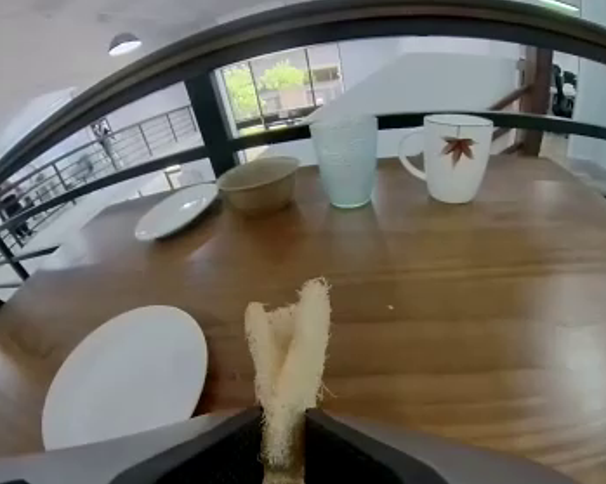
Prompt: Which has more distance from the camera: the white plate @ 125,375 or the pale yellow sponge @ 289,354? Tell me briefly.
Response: The white plate, I'd say.

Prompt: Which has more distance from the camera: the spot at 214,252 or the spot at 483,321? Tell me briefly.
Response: The spot at 214,252, I'd say.

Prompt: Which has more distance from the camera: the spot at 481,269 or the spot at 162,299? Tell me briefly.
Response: The spot at 162,299, I'd say.

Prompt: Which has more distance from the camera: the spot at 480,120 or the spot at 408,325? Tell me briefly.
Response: The spot at 480,120, I'd say.

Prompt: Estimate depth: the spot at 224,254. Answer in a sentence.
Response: It's roughly 286 millimeters from the lens.

